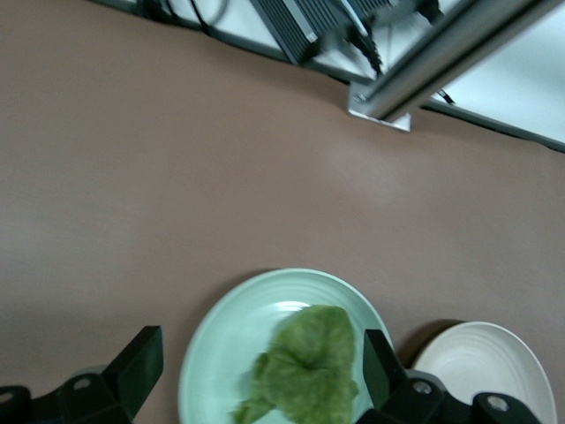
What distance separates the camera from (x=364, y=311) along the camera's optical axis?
0.333 meters

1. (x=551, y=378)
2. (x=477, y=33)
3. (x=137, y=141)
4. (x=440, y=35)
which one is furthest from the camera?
(x=551, y=378)

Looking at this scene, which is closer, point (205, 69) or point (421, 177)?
point (205, 69)

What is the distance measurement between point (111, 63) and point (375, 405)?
354mm

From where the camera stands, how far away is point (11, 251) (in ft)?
0.900

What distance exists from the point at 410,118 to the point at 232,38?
0.229 meters

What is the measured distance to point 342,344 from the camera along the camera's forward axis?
324mm

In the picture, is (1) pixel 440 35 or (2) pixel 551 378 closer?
(1) pixel 440 35

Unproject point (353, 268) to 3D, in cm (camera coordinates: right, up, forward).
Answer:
(7.2, -5.5, 36.2)

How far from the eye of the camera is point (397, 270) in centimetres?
37.8

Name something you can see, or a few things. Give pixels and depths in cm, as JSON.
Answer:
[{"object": "green plate", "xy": [216, 344], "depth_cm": 29.7}, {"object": "beige plate", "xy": [481, 362], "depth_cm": 38.3}]

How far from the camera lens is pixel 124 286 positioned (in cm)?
29.4

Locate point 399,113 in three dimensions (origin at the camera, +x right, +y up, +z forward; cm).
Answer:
(12.7, 11.3, 37.8)

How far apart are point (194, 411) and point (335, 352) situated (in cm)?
13.1

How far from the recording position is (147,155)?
0.319 metres

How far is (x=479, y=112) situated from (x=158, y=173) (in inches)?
16.31

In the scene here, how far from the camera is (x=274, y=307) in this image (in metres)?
0.321

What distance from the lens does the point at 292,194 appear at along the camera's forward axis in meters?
0.356
